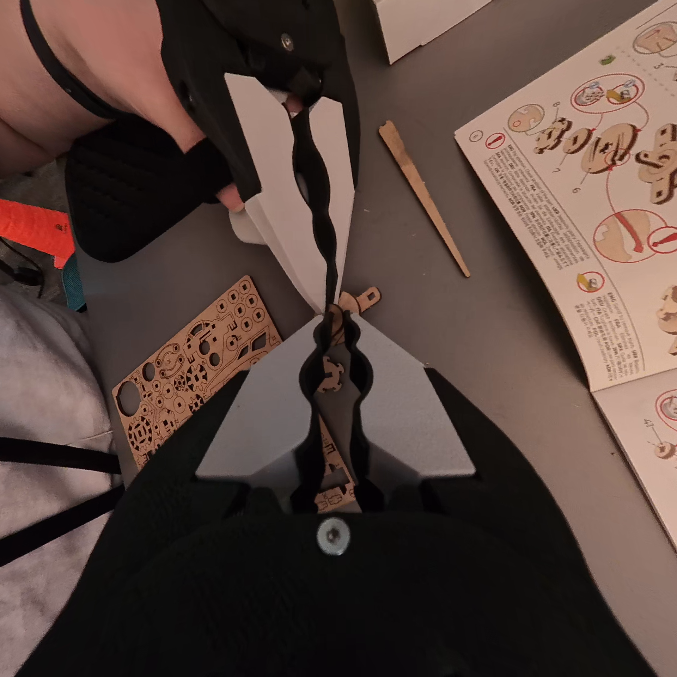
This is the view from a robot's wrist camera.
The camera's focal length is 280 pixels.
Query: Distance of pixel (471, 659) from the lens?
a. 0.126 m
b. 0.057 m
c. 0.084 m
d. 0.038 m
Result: d
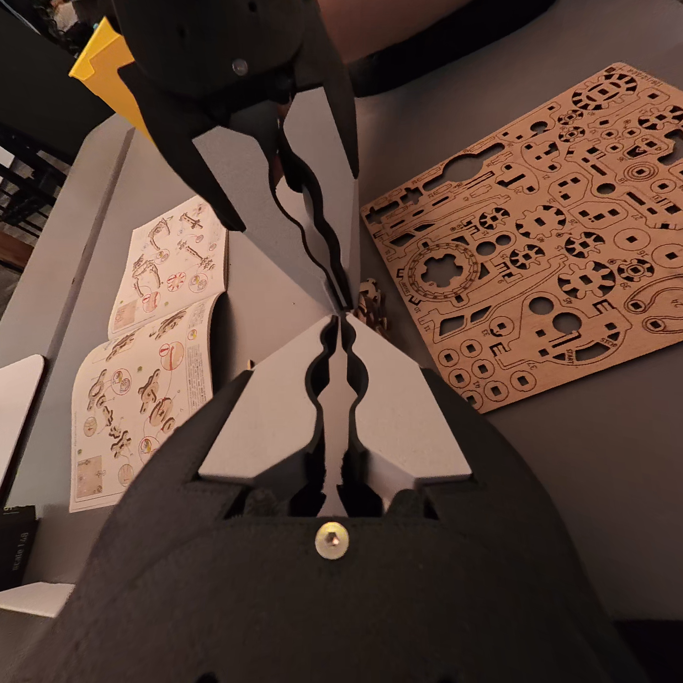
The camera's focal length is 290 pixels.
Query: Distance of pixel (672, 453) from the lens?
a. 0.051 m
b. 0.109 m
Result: b
